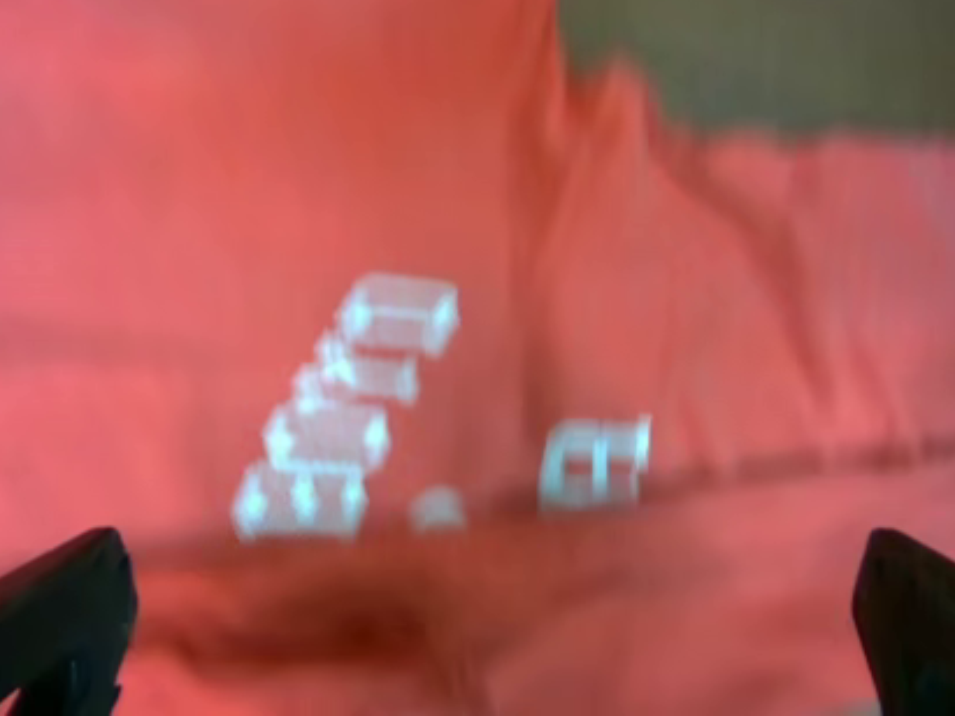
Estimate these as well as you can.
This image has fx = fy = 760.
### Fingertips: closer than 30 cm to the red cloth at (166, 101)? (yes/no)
yes

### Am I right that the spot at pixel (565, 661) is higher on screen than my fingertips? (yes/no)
no

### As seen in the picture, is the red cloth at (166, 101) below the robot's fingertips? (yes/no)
no

